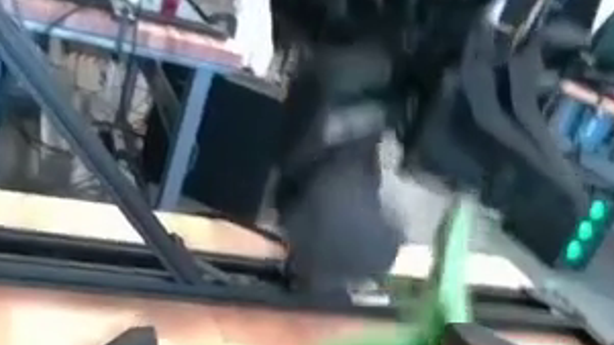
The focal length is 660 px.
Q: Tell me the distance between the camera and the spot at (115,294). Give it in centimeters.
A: That's 58.9 centimetres.
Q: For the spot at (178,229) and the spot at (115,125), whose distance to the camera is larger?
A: The spot at (115,125), by depth.
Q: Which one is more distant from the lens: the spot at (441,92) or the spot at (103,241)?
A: My answer is the spot at (103,241).
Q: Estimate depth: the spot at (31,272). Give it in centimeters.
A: The depth is 56.0 centimetres.
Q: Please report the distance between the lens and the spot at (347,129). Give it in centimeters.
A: Depth: 31.0 centimetres.
